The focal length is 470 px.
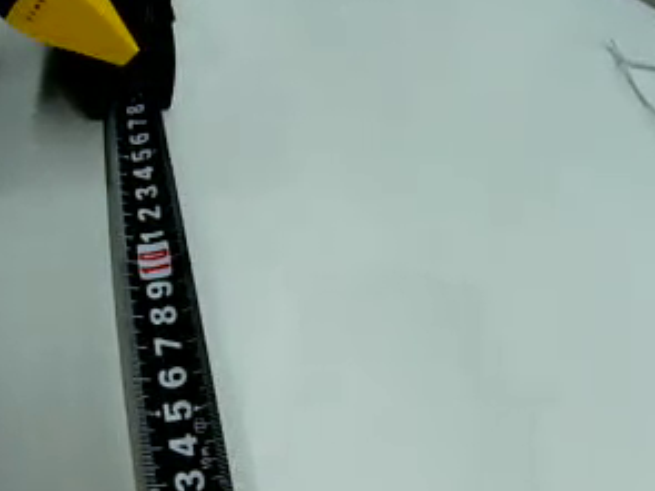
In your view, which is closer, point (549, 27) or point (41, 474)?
point (41, 474)

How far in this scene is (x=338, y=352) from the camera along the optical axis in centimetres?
15.0

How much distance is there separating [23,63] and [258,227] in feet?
0.581

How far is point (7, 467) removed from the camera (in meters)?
0.107

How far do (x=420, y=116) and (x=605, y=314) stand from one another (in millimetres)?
126

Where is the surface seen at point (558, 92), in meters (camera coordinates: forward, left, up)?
(0.286, -0.163, 0.109)

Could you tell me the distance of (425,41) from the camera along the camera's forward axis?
10.72 inches

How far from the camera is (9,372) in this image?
0.404 ft

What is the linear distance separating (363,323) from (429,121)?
0.118 metres

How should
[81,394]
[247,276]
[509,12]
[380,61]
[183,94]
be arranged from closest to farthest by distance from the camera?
[81,394], [247,276], [183,94], [380,61], [509,12]

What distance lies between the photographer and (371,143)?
207 millimetres

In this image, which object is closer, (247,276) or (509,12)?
(247,276)

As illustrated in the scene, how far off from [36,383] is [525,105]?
0.286 meters

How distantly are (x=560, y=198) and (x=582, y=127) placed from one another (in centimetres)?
8.7

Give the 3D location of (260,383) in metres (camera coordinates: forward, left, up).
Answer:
(0.139, 0.020, -0.042)

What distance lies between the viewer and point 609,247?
0.705ft

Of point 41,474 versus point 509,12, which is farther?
point 509,12

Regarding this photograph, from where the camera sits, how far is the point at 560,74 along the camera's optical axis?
0.999ft

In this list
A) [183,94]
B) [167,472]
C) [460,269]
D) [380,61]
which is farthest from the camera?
[380,61]

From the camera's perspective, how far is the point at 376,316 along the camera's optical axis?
0.161m

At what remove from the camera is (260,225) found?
0.170 meters

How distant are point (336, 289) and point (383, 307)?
0.018 metres

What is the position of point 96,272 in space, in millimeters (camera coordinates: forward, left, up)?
(150, 80, -8)
